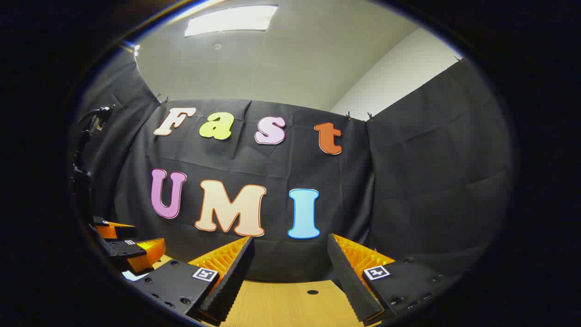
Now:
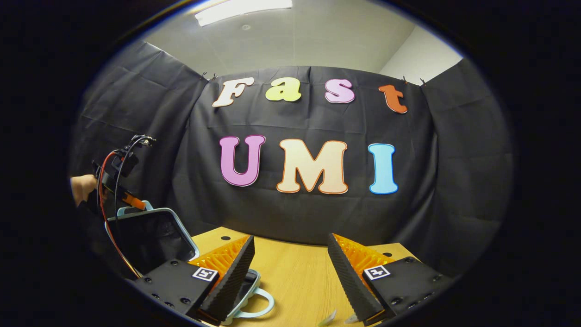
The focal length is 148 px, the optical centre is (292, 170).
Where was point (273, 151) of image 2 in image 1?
[194, 190]
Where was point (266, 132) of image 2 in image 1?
[190, 170]
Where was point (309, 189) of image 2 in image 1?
[224, 229]
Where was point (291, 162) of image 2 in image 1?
[209, 203]
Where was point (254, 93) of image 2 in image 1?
[191, 126]
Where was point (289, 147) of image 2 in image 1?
[208, 188]
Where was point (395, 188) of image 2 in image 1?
[316, 233]
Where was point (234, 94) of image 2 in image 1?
[173, 124]
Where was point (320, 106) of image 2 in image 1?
[247, 147]
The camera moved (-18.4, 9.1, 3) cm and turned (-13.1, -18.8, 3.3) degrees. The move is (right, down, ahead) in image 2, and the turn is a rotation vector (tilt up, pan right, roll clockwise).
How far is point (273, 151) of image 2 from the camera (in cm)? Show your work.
Same point in image 1: (194, 190)
Lens distortion: too large to triangulate
Depth ≈ 80.4 cm
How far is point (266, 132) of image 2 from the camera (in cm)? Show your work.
Same point in image 1: (190, 170)
Lens distortion: too large to triangulate
Depth ≈ 82.1 cm
